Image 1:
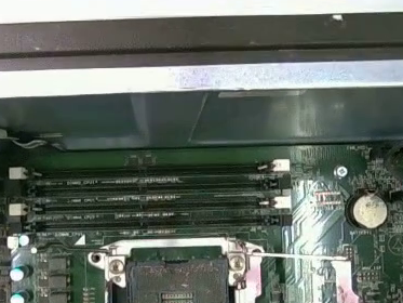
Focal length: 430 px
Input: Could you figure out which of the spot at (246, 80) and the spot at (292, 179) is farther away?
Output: spot at (292, 179)
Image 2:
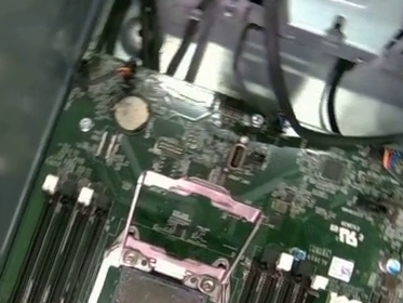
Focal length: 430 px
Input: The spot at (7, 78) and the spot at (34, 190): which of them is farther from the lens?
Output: spot at (34, 190)
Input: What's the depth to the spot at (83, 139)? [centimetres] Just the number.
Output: 25.0
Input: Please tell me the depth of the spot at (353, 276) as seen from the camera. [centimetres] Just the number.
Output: 25.3
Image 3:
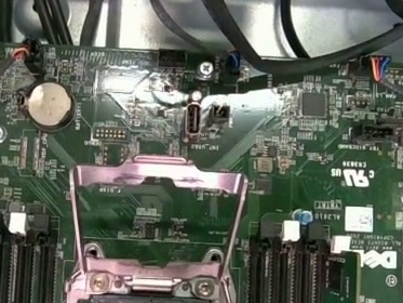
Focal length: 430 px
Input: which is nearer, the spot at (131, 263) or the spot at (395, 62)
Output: spot at (131, 263)
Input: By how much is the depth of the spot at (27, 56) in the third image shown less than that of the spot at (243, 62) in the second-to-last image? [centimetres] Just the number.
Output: 9.9
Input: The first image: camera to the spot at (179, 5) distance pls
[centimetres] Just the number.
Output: 28.9
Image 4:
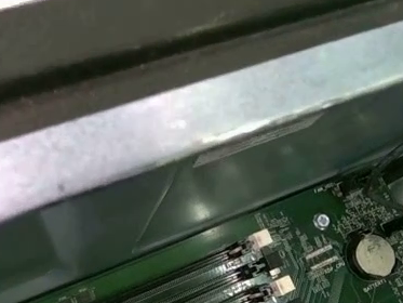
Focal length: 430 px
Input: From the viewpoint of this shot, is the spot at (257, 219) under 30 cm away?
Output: Yep.
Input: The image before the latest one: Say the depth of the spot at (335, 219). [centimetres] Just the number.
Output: 20.4
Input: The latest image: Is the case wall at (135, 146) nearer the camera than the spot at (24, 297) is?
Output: Yep.
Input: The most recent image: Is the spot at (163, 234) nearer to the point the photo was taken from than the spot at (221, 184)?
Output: Nope.
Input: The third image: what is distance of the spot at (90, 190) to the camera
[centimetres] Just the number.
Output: 19.2
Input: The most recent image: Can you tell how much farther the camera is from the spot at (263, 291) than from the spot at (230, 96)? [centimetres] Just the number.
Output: 13.6
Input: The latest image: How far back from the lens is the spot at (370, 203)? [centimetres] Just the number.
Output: 22.1
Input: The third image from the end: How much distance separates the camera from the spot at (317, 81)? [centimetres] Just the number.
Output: 28.5
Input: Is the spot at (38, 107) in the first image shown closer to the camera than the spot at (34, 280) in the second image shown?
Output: Yep.
